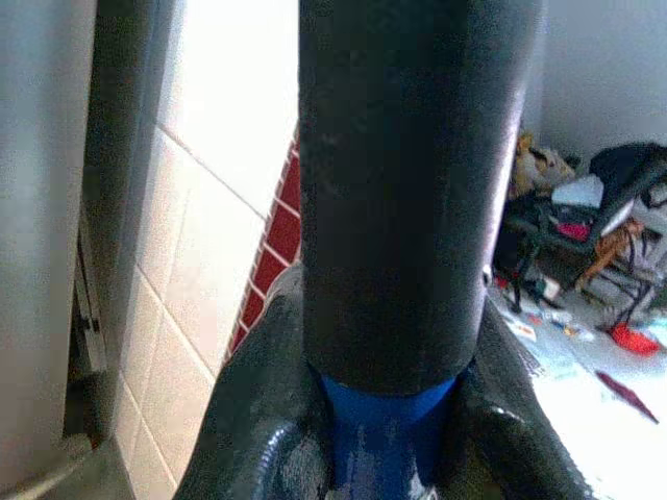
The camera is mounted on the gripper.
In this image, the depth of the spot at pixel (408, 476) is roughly 67 millimetres.
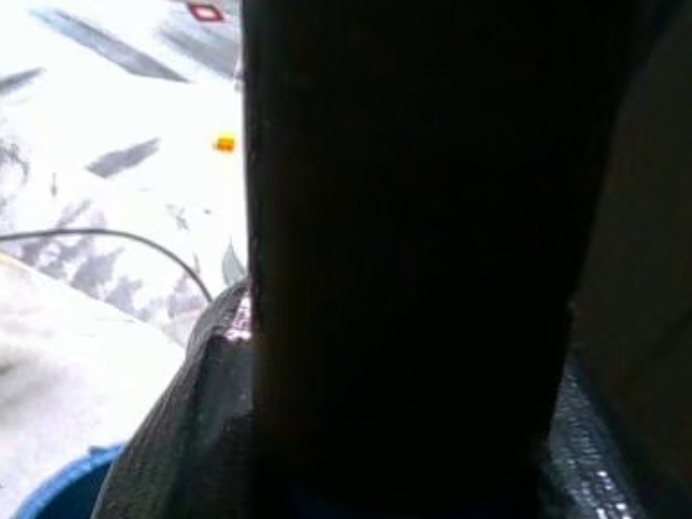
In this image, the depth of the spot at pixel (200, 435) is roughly 61 millimetres.
